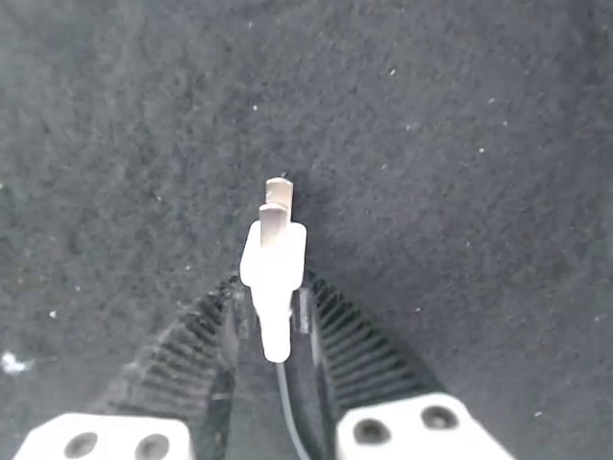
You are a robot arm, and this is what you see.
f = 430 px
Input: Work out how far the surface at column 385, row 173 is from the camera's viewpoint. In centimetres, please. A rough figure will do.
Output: around 11 cm
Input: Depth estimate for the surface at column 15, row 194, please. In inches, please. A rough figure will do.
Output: around 4 in
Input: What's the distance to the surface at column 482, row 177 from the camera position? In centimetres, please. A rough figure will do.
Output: around 11 cm
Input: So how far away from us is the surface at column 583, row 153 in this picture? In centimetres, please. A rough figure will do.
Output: around 11 cm
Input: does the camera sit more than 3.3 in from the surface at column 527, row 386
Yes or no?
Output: yes
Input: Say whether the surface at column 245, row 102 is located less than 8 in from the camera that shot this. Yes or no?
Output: yes
